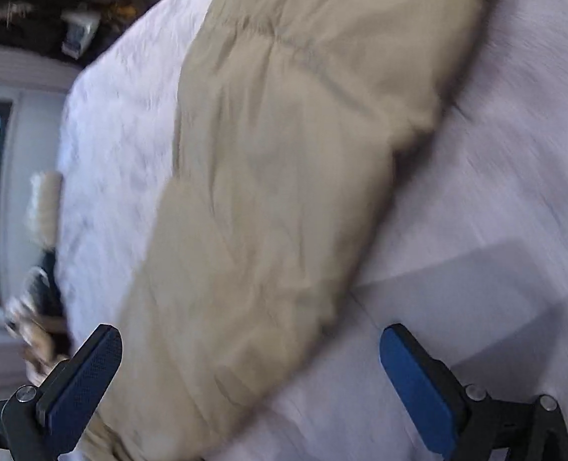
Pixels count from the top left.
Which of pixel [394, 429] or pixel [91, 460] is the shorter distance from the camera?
Pixel [394, 429]

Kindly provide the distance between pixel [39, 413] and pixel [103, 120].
0.460 m

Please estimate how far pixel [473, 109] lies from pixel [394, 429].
0.131 m

